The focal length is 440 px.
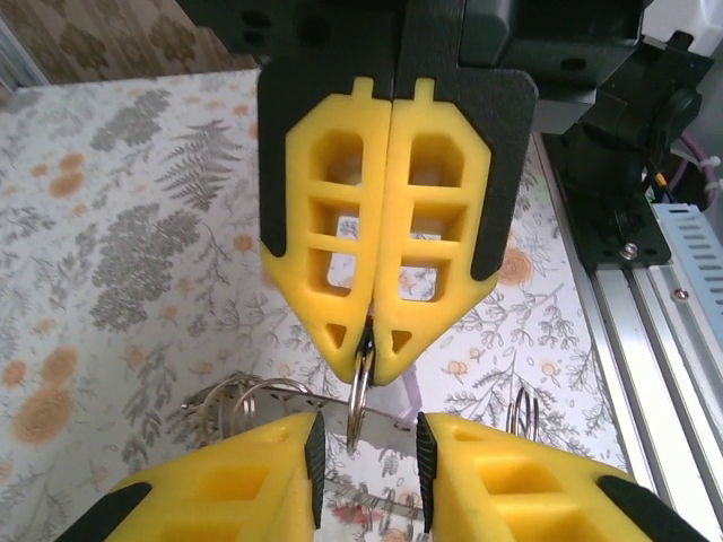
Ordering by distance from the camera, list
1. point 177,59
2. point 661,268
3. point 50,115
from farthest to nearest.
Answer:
point 177,59, point 50,115, point 661,268

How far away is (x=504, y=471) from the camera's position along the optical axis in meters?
0.072

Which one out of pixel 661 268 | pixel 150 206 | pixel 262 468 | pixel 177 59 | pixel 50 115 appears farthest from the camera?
pixel 177 59

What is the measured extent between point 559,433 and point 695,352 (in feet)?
0.409

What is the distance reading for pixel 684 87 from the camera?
0.986 ft

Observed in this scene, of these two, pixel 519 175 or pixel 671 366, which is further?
pixel 671 366

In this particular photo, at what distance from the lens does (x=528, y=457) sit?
0.234 feet

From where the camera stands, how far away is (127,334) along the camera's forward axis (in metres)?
0.381

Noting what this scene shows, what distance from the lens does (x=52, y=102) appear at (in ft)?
2.017

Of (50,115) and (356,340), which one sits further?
(50,115)

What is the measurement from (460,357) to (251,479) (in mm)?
285

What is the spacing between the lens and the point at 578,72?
0.357ft

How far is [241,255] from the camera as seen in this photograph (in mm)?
420

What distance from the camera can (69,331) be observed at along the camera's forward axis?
1.278ft

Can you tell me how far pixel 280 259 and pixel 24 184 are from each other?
0.576 meters

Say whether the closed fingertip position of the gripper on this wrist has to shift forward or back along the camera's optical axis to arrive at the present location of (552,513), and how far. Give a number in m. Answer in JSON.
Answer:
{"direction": "back", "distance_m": 0.035}

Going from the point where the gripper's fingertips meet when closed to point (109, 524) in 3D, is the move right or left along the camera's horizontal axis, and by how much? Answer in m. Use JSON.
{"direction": "left", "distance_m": 0.035}

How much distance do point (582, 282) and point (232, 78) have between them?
514 mm

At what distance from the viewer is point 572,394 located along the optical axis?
316 millimetres

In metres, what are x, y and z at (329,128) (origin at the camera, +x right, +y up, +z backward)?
(-0.007, 0.029, -0.088)

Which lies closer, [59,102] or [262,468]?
[262,468]

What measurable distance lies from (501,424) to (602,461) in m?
0.067

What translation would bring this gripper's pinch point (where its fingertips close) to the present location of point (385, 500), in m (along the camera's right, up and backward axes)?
(0.012, -0.117, -0.195)

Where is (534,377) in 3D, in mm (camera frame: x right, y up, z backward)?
(126, -79, -326)

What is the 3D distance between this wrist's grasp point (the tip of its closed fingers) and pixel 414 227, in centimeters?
4.8

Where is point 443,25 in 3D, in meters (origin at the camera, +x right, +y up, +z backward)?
(0.014, 0.045, -0.080)
